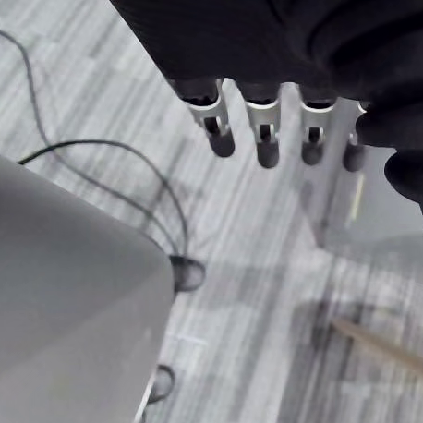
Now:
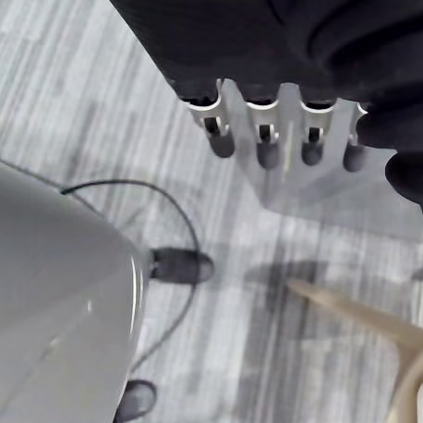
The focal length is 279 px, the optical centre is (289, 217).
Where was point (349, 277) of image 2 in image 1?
[393, 323]
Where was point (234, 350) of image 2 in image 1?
[277, 383]
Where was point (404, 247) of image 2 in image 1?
out of view
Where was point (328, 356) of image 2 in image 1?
[366, 402]
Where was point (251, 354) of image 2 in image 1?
[293, 389]
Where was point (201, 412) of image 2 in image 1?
out of view
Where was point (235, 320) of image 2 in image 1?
[281, 353]
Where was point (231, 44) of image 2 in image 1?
on the gripper
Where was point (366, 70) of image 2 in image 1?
on the gripper
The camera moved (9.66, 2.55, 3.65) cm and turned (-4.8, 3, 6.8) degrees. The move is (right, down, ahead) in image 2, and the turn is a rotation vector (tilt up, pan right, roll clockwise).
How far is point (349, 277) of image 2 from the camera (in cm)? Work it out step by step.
Match in image 1: (393, 323)
Lens distortion: small
Without the rotation = (393, 323) rotated by (4.8, -3, -6.8) degrees = (384, 284)
Shift in x = 384 - 349 = 35 px
Pixels from centre = 384 - 289 = 95 px
Depth = (focal length * move right - pixels from centre * move ahead) / shift = (279 * 9.66 - 95 * 3.65) / 35 = (2695.14 - 346.75) / 35 = 2348.39 / 35 = 67.1 cm
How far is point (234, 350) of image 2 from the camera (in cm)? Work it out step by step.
Match in image 1: (277, 383)
Lens distortion: small
Without the rotation = (277, 383) rotated by (4.8, -3, -6.8) degrees = (281, 354)
Shift in x = 281 - 234 = 47 px
Pixels from centre = 281 - 289 = -8 px
Depth = (focal length * move right - pixels from centre * move ahead) / shift = (279 * 9.66 - (-8) * 3.65) / 47 = (2695.14 - (-29.2)) / 47 = 2724.34 / 47 = 58.0 cm
